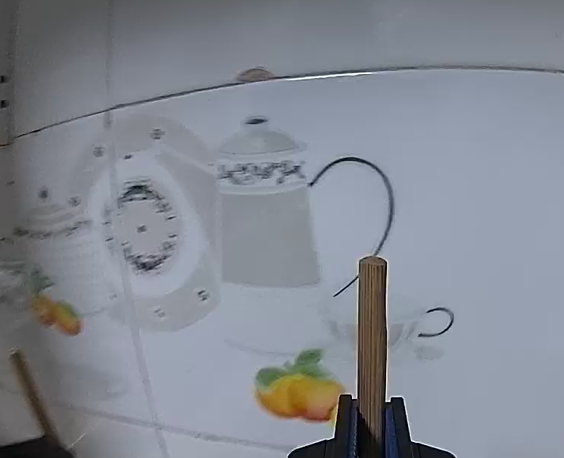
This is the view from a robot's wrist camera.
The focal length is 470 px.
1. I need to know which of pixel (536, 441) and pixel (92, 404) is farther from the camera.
pixel (92, 404)
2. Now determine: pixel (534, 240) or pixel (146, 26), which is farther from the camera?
pixel (146, 26)
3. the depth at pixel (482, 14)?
0.218 m
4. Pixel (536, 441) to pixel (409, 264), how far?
0.145 m
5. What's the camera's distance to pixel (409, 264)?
0.256 m
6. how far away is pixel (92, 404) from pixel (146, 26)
0.316 m
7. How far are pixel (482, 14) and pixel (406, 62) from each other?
0.051 m
